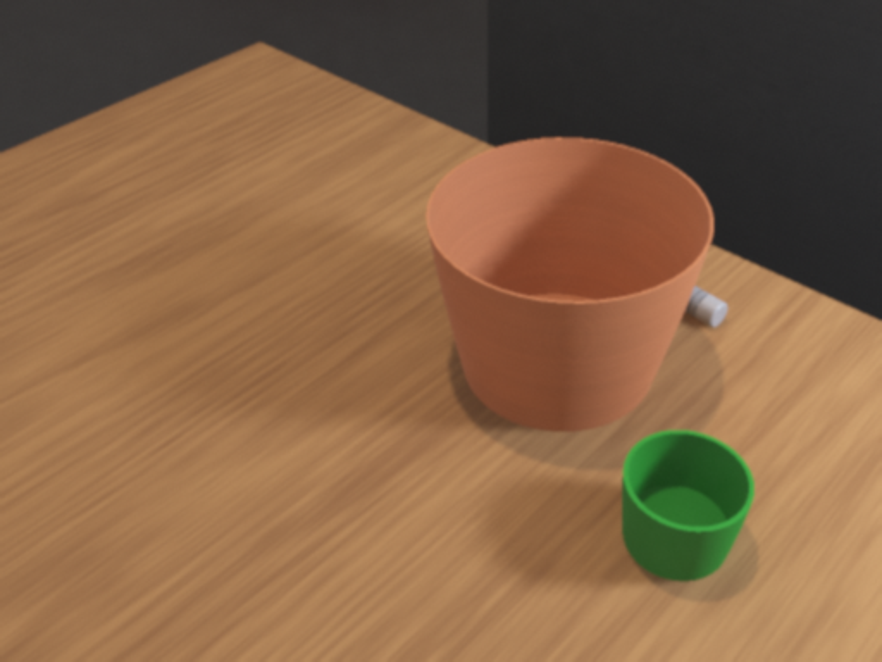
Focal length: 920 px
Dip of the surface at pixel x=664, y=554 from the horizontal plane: 85 deg
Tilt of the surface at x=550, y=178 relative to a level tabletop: 82 deg
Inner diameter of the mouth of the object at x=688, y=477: 2.2 inches
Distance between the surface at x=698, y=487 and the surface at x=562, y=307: 4.8 inches
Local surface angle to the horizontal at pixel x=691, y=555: 85 deg
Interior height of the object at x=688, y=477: 1.4 inches
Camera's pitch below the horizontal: 42 deg
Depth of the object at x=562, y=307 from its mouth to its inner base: 4.1 inches
